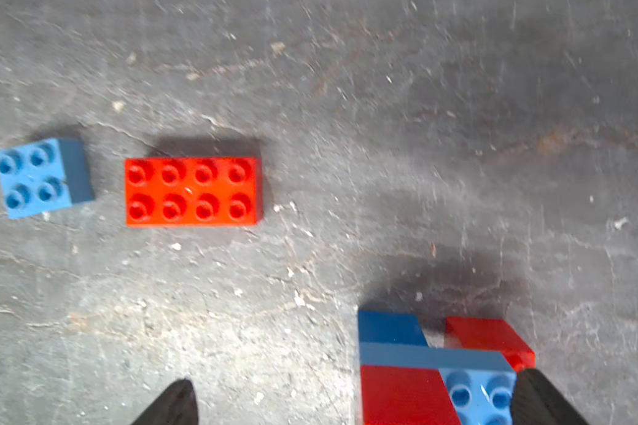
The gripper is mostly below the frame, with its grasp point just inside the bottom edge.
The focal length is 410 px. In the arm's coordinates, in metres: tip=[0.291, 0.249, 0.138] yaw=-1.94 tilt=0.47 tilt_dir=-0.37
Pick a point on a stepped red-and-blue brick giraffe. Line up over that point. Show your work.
Stepped red-and-blue brick giraffe: pixel (408, 408)
Going straight down, the gripper lands at: (352, 280)
Gap right in the picture ≈ 0.018 m
Gap up in the picture ≈ -0.020 m
Picture right, in the arm's axes = (cos(yaw), sin(yaw)) = (cos(-1.94), sin(-1.94)) = (-0.361, -0.933)
Picture up, in the arm's axes = (-sin(yaw), cos(yaw)) = (0.933, -0.361)
Move = gap right × picture right + gap up × picture up = 0.018 × (-0.361, -0.933) + (-0.020) × (0.933, -0.361) = (-0.025, -0.010) m
Target = tip + move = (0.291, 0.249) + (-0.025, -0.010) = (0.266, 0.239) m
Distance to move = √((-0.025)² + (-0.010)²) = 0.027 m
Lined up already (within 0.02 m)? 0.027 ≥ 0.02, so no
